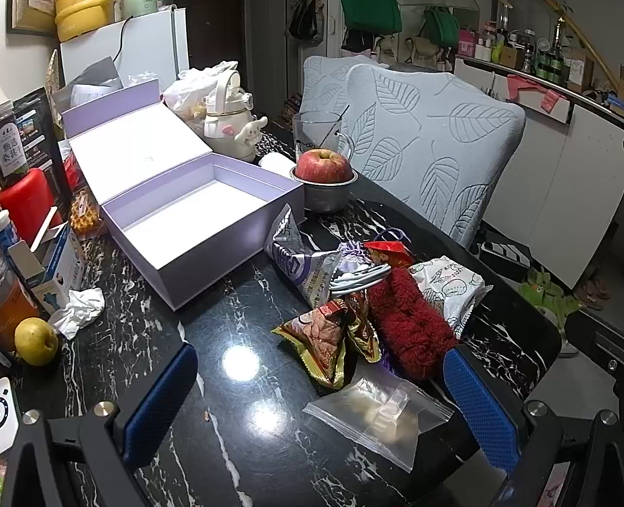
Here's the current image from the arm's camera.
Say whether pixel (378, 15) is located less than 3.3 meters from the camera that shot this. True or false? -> true
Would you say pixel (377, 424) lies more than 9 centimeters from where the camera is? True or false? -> true
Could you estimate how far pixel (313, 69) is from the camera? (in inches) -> 39.3 inches
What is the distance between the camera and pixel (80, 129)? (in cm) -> 42.1 centimeters
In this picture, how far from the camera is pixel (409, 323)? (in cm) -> 22.3 centimeters
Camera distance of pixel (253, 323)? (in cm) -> 28.8 centimeters
